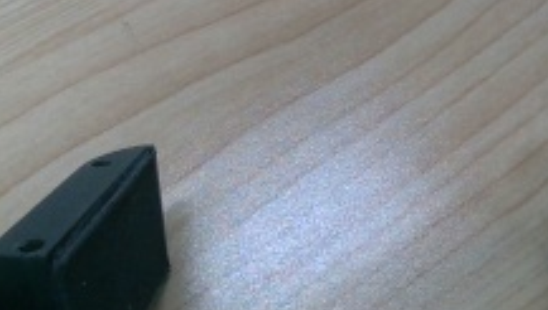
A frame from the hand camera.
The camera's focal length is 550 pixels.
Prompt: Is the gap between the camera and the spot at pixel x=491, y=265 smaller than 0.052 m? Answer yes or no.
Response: no

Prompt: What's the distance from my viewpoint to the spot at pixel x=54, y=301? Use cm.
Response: about 6.3 cm

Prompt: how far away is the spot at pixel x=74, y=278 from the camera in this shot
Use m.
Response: about 0.065 m

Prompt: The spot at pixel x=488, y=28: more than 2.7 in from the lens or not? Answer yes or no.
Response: yes

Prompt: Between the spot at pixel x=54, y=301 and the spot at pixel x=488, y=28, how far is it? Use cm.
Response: about 10.5 cm

